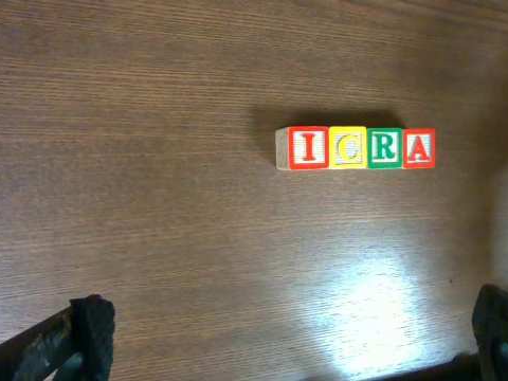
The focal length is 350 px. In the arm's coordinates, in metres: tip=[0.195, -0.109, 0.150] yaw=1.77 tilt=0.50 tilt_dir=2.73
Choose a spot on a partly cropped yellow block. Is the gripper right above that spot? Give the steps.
Partly cropped yellow block: at (347, 137)
Where the gripper would land: (214, 225)
Error right in the picture ≈ 0.090 m
Error up in the picture ≈ 0.066 m
Picture right, in the arm's axes = (cos(yaw), sin(yaw)) = (cos(1.77), sin(1.77)) = (-0.198, 0.980)
Picture up, in the arm's axes = (-sin(yaw), cos(yaw)) = (-0.980, -0.198)
Move = error right * picture right + error up * picture up = 0.090 * (-0.198, 0.980) + 0.066 * (-0.980, -0.198) = (-0.083, 0.075) m
Goal = tip + move = (0.195, -0.109) + (-0.083, 0.075) = (0.112, -0.034) m
Distance to move = sqrt((-0.083)^2 + 0.075^2) = 0.112 m
Lined up (within 0.02 m)? 0.112 >= 0.02, so no
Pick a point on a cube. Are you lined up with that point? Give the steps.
Cube: at (420, 138)
Where the gripper would land: (214, 225)
Error right in the picture ≈ 0.154 m
Error up in the picture ≈ 0.068 m
Picture right, in the arm's axes = (cos(yaw), sin(yaw)) = (cos(1.77), sin(1.77)) = (-0.198, 0.980)
Picture up, in the arm's axes = (-sin(yaw), cos(yaw)) = (-0.980, -0.198)
Move = error right * picture right + error up * picture up = 0.154 * (-0.198, 0.980) + 0.068 * (-0.980, -0.198) = (-0.097, 0.137) m
Goal = tip + move = (0.195, -0.109) + (-0.097, 0.137) = (0.098, 0.028) m
Distance to move = sqrt((-0.097)^2 + 0.137^2) = 0.168 m
Lined up (within 0.02 m)? 0.168 >= 0.02, so no
